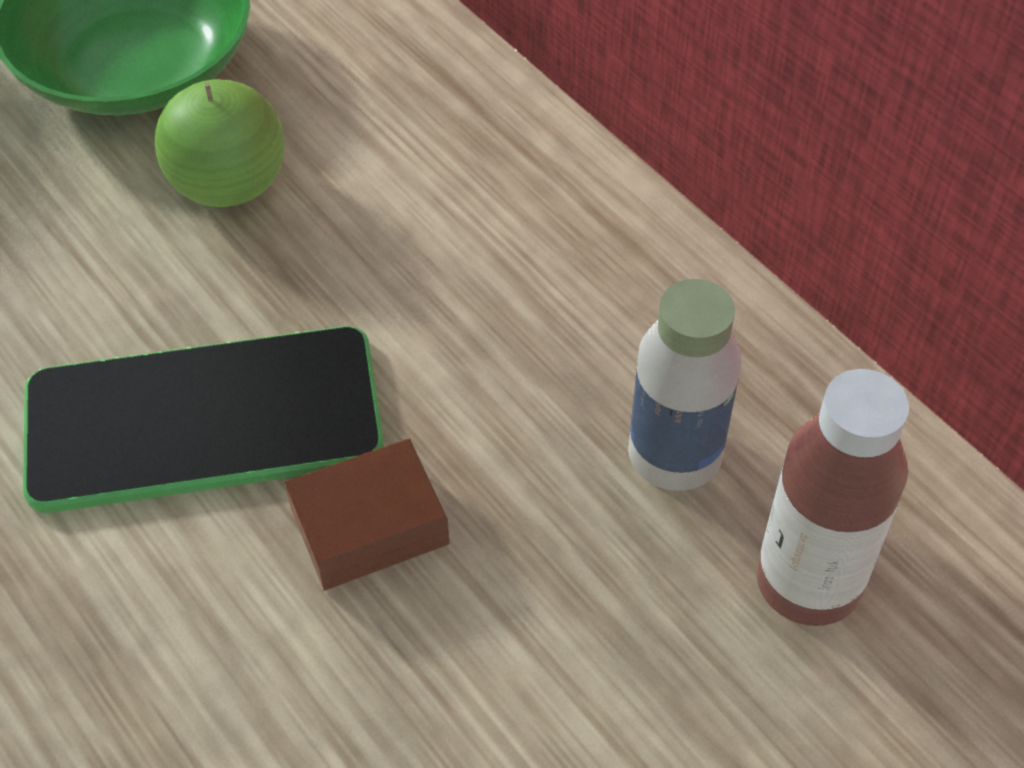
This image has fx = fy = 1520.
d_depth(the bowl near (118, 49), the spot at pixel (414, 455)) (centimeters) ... 18.1
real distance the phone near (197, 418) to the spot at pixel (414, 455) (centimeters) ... 10.7
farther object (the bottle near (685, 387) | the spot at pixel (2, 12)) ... spot at pixel (2, 12)
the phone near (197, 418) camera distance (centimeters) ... 69.2
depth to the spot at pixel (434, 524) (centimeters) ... 64.3
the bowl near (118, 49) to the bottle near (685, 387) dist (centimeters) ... 41.1
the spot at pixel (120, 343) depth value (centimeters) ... 72.8
